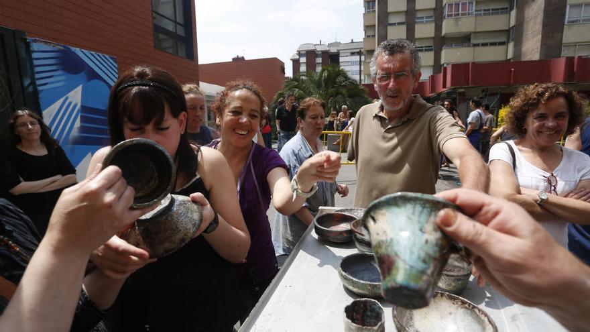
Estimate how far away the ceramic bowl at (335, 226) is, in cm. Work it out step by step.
Opposite edges: (314, 219), (356, 219)
Physical span ≈ 29.0 cm
Span in pixels = 356 - 314 = 42 px
Focal length ≈ 310 px
Distance from the camera = focal length · physical span / span in pixels = 310 · 29.0 / 42 = 214.0 cm
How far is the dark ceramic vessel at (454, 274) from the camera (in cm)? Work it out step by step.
Opposite edges: (463, 257), (448, 292)
Physical span ≈ 17.2 cm
Span in pixels = √((463 - 448)² + (292 - 257)²) = 38 px
Distance from the camera = focal length · physical span / span in pixels = 310 · 17.2 / 38 = 140.3 cm
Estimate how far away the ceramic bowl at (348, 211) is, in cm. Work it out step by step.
Opposite edges: (335, 210), (363, 215)
Physical span ≈ 21.6 cm
Span in pixels = √((363 - 335)² + (215 - 210)²) = 28 px
Distance from the camera = focal length · physical span / span in pixels = 310 · 21.6 / 28 = 239.1 cm
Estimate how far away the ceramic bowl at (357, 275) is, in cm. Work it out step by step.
Opposite edges: (359, 252), (359, 296)
Physical span ≈ 22.2 cm
Span in pixels = 296 - 252 = 44 px
Distance from the camera = focal length · physical span / span in pixels = 310 · 22.2 / 44 = 156.4 cm
